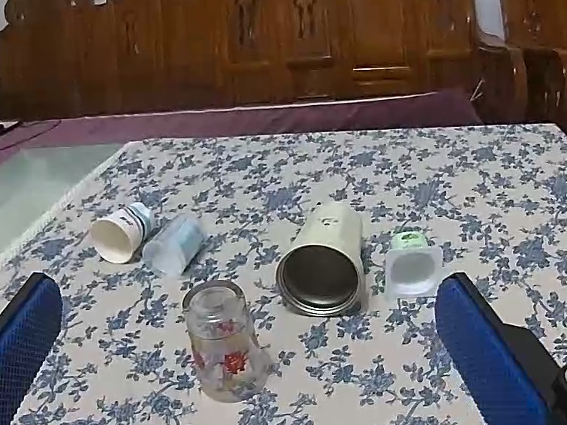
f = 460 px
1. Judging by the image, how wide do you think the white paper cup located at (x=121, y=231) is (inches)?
3.7
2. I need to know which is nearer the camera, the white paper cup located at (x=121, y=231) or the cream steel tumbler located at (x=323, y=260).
cream steel tumbler
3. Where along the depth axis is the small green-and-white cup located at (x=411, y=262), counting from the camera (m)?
0.465
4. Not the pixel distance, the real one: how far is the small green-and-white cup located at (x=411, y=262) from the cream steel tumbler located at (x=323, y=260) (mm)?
97
